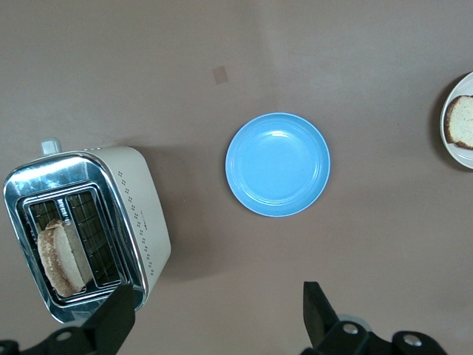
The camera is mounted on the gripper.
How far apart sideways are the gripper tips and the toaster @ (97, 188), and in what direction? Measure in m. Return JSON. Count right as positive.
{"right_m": -0.180}
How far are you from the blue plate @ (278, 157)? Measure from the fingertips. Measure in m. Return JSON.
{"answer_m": 0.415}
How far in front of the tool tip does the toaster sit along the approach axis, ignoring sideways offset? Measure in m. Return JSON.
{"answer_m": 0.223}
